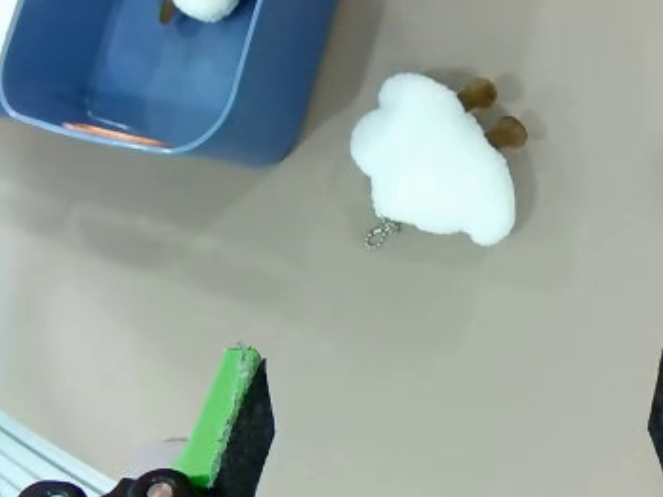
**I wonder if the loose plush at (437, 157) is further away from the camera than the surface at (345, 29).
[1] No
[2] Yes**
1

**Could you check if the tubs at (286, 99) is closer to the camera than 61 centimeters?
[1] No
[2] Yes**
2

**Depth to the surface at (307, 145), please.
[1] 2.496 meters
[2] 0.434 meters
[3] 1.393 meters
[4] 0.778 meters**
2

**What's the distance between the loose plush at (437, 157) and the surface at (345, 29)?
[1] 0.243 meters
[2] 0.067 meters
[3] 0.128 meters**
3

